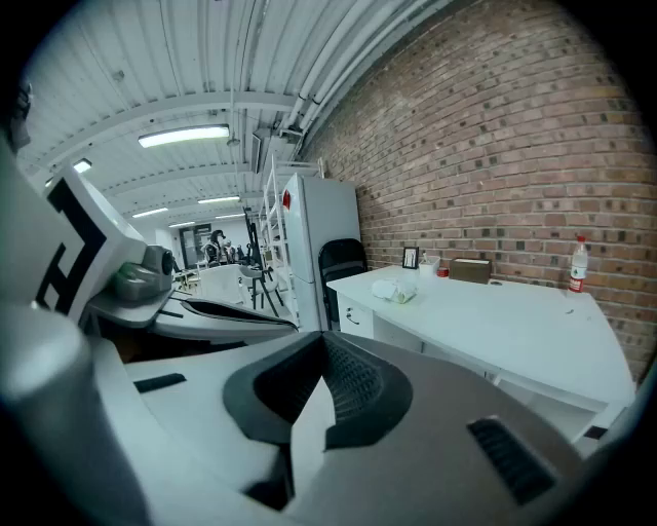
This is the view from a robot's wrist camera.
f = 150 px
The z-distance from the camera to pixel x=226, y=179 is 3.4m.
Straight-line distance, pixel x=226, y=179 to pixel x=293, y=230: 3.6m.
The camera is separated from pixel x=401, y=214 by 1.0m.
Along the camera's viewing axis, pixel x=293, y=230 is 1.3m out.
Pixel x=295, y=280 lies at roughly 1.5m from the camera.
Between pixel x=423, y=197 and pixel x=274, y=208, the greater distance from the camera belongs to pixel x=274, y=208.
